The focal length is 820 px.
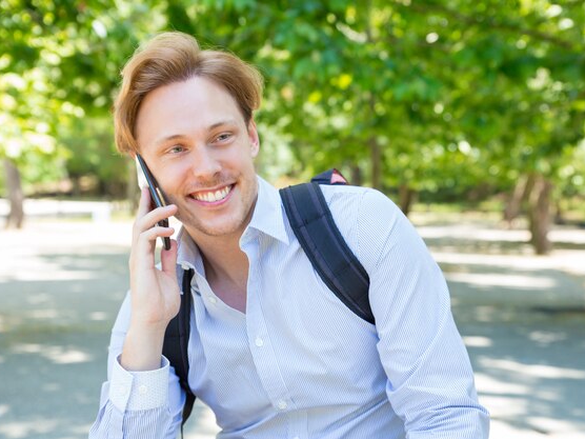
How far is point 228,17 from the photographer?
8.11m

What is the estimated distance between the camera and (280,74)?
9885 mm

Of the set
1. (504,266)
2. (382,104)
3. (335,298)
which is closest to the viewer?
(335,298)

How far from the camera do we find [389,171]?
20.2 meters

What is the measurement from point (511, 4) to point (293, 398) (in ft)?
28.6

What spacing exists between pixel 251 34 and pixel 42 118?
26.0 ft

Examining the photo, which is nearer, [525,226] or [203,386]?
[203,386]

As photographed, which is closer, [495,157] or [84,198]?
[495,157]

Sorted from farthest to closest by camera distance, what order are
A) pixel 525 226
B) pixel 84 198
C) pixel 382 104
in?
pixel 84 198, pixel 525 226, pixel 382 104

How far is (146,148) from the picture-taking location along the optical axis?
2.30m

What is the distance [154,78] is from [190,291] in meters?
0.61

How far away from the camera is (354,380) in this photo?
2.14 m

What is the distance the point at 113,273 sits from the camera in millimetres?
16600

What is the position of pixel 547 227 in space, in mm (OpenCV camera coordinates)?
(6949, 229, 22399)

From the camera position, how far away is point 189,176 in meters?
2.27

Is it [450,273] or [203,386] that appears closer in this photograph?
[203,386]

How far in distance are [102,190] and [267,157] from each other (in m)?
27.6

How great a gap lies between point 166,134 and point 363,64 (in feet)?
16.8

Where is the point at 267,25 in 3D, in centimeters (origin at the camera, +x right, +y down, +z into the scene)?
(-20, -160, 684)

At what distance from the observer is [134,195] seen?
135 feet

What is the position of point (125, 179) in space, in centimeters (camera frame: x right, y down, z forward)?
(-1104, -265, 5474)

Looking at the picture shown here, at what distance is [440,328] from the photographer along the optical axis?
2016mm

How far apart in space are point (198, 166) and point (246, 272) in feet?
1.09
